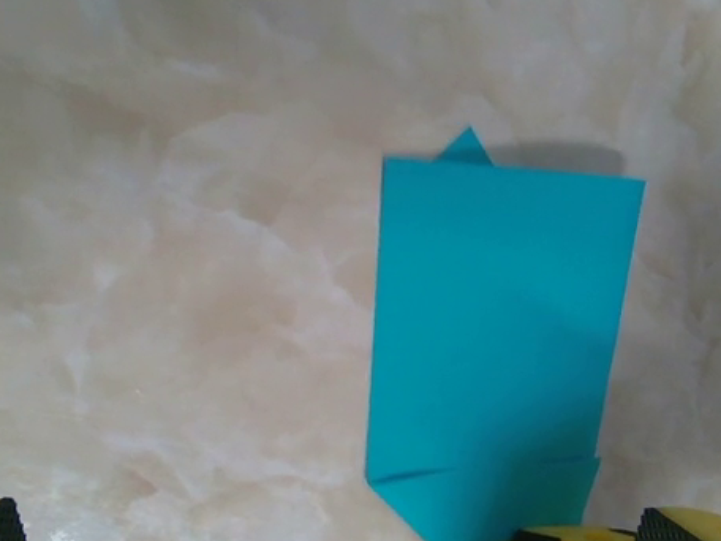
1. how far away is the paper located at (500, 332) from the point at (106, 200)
0.131 meters
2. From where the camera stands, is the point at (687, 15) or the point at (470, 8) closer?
The point at (470, 8)
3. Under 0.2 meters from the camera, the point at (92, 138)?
Yes
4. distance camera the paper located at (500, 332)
0.211 meters
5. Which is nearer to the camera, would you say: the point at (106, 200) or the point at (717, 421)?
The point at (106, 200)
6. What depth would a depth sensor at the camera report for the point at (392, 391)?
0.194 meters
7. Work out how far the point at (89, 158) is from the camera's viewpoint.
0.145 meters
